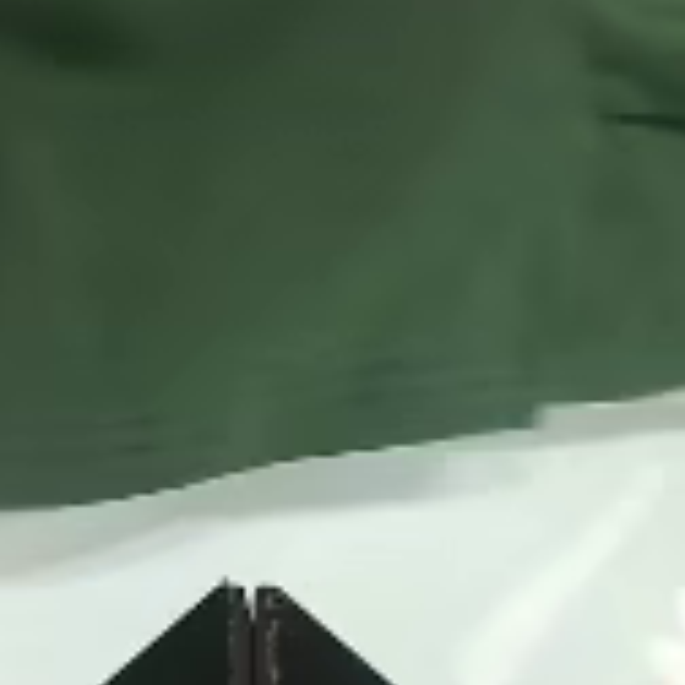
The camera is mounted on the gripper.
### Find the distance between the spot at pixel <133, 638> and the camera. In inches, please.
About 12.2 in

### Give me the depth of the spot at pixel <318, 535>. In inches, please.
About 13.4 in

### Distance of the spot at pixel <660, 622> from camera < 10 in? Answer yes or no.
No

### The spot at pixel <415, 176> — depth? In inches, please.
About 13.7 in

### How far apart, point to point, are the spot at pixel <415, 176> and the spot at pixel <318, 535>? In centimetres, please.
About 9.8 cm

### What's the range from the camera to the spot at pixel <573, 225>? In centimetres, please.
About 38.9 cm

